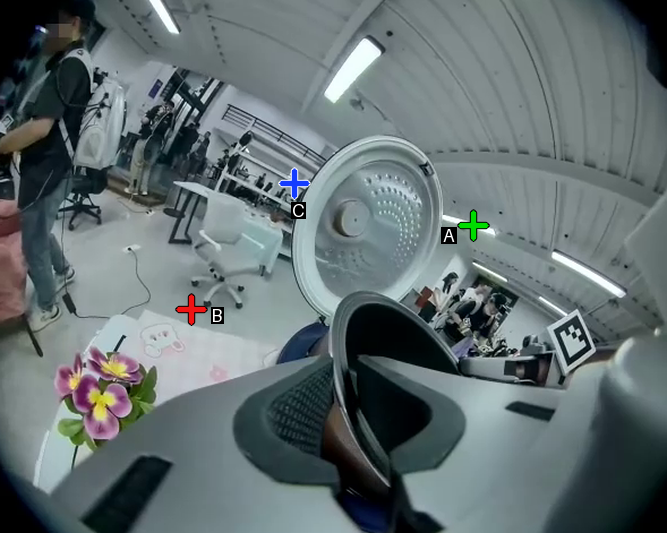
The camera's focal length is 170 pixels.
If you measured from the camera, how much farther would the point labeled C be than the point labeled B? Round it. 172 cm
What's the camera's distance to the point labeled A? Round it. 252 cm
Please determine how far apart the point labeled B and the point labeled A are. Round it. 408 cm
